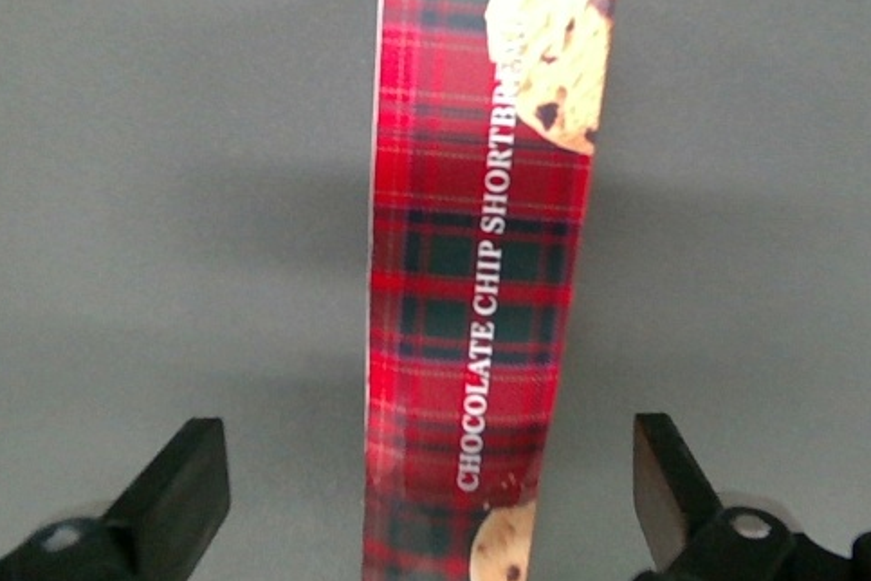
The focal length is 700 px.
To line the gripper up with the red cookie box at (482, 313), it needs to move 0.013 m right.
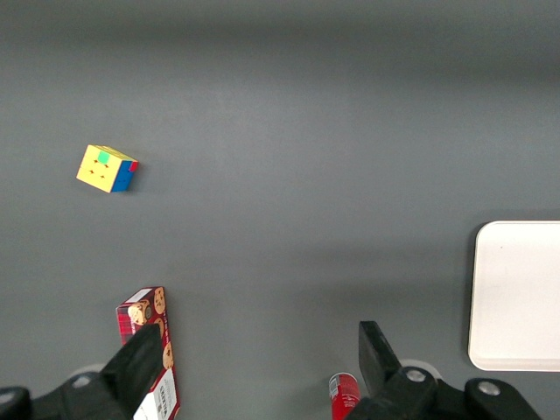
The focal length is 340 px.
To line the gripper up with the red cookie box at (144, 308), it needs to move 0.201 m left.
